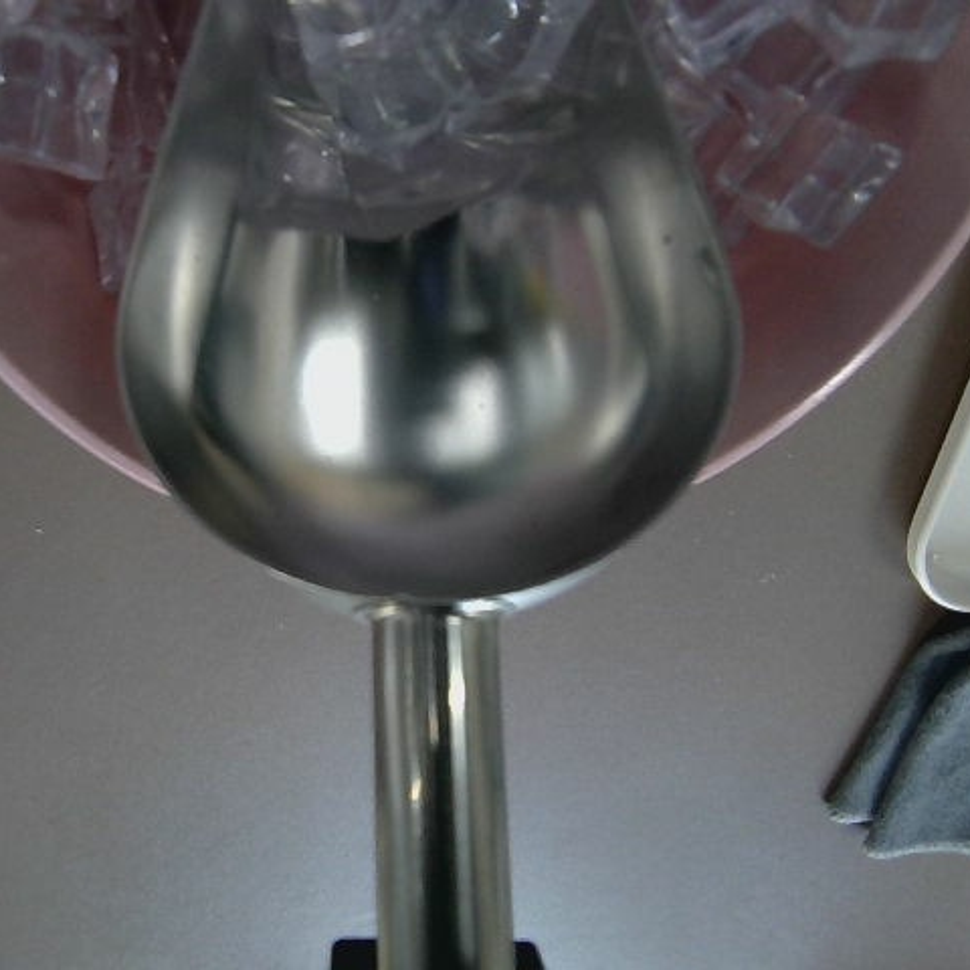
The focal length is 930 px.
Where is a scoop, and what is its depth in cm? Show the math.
Position in the image: (429, 419)
Endpoints: (165, 484), (681, 486)
Apparent size = √((681 − 165)² + (486 − 484)²) = 516 px
True size ≈ 8.2 cm
Distance = focal length × true size ÷ apparent size = 930 × 8.2 ÷ 516 = 14.8 cm
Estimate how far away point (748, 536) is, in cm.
31.8
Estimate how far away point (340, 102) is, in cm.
18.2
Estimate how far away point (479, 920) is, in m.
0.10
